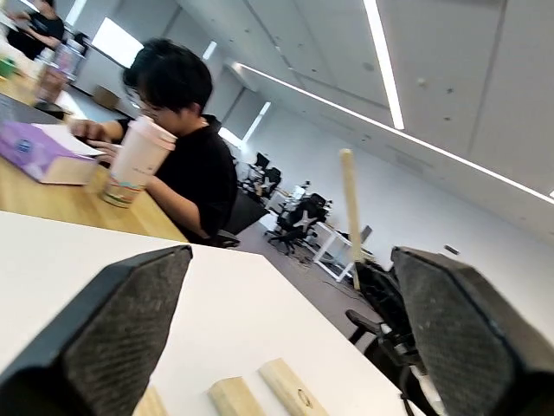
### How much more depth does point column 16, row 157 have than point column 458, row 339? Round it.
16 inches

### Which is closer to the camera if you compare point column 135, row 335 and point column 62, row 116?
point column 135, row 335

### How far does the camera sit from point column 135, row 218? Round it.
22 inches

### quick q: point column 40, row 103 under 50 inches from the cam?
yes

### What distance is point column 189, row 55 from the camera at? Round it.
31 inches

